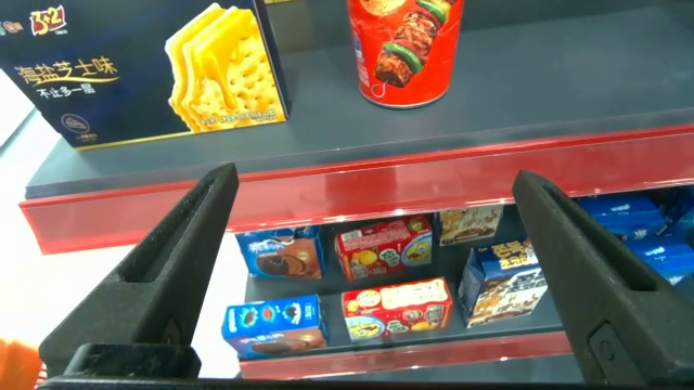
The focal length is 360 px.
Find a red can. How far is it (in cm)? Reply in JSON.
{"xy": [406, 30], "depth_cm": 20.5}
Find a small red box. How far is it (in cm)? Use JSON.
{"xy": [386, 247], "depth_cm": 53.1}
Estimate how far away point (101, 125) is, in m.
0.246
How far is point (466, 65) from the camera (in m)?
0.274
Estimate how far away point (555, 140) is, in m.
0.222
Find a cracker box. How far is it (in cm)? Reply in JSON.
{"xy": [388, 310], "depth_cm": 47.0}
